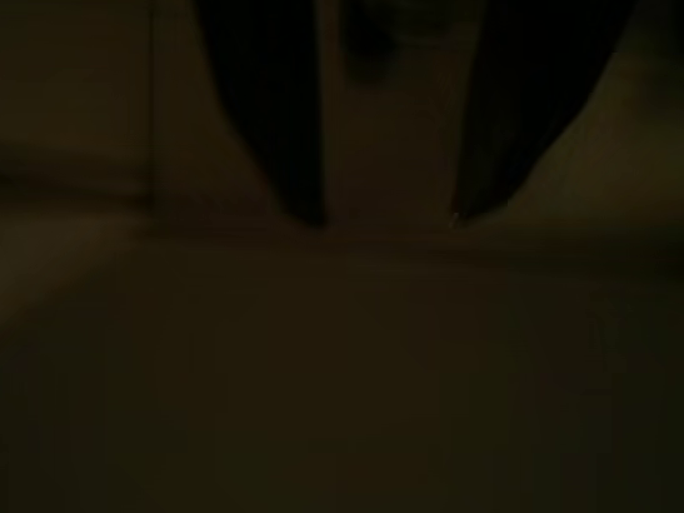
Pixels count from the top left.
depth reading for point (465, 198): 97 mm
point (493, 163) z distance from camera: 85 mm
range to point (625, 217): 845 mm
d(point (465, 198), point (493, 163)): 13 mm
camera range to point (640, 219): 850 mm
